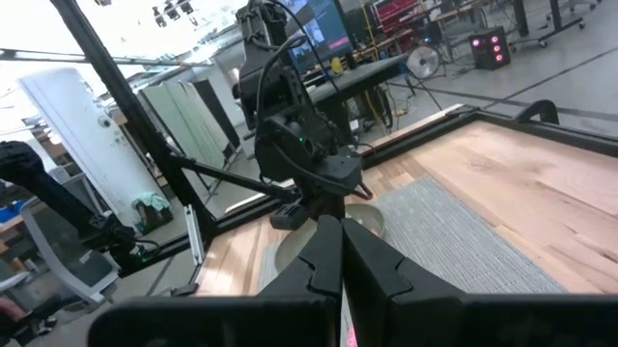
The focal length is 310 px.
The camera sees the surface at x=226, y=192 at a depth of 3.69 m.
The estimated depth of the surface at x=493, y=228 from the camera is 0.41 m.
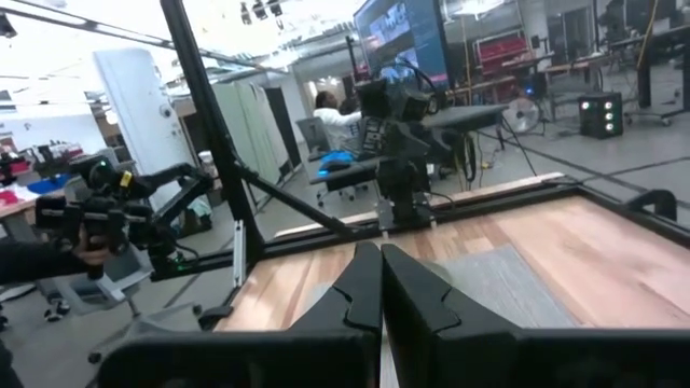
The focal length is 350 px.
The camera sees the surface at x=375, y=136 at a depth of 0.57 m.
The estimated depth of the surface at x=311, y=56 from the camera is 4.83 m.
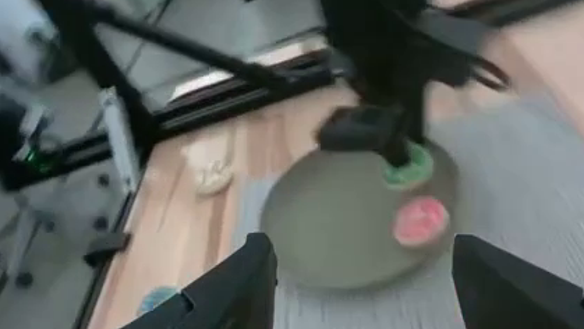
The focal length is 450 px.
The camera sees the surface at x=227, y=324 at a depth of 0.07 m.
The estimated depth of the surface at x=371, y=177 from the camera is 0.46 m.
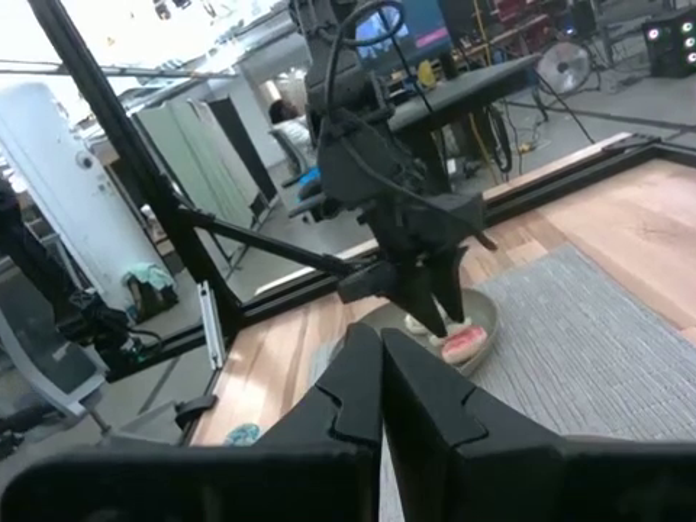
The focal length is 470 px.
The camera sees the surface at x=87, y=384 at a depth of 1.96 m.
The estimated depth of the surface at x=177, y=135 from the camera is 4.43 m.
